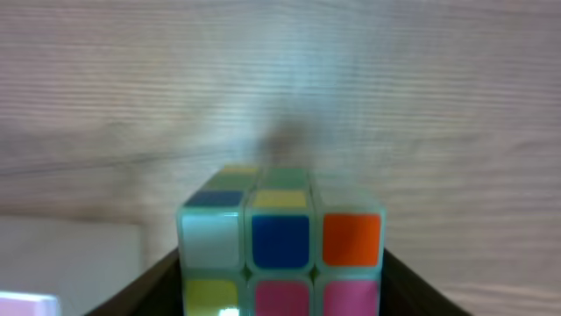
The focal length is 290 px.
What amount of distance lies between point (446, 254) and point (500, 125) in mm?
110

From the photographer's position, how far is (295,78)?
0.218m

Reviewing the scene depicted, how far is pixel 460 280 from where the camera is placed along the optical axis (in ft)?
0.764

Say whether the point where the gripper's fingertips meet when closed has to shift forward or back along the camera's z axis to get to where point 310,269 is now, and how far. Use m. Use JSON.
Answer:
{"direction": "back", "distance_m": 0.019}

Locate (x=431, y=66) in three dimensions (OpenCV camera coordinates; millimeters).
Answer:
(116, -68, 213)

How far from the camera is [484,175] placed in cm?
22.2

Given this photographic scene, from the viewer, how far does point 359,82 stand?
21.6cm

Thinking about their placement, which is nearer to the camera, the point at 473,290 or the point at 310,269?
the point at 310,269

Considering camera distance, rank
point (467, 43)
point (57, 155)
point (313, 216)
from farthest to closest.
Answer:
point (57, 155), point (467, 43), point (313, 216)

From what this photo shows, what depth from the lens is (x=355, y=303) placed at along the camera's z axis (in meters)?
0.077

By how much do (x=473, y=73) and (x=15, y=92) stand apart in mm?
359

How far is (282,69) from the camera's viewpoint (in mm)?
217

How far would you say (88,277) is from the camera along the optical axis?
0.176 m

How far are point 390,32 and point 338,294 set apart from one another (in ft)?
0.652

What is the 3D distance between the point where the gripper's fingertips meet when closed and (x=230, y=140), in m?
0.144

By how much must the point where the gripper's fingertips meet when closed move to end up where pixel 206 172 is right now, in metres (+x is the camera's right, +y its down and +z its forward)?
(-0.057, -0.022, 0.134)

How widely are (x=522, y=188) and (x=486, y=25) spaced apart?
0.422 ft

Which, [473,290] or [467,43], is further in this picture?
[473,290]

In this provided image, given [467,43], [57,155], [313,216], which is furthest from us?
[57,155]

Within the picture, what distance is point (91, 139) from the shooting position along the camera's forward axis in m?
0.229

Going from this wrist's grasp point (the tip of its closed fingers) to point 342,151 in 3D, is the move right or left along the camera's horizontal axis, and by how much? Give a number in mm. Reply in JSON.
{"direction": "right", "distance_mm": 51}

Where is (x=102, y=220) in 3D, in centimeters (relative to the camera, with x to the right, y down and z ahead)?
(-14.8, 5.4, 23.7)

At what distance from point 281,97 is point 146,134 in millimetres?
112

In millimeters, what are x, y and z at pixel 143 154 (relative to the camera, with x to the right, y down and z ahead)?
(-109, -2, 229)

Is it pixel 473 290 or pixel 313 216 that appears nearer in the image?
pixel 313 216

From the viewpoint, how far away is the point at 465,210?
225 millimetres

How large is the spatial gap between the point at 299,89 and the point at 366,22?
70 millimetres
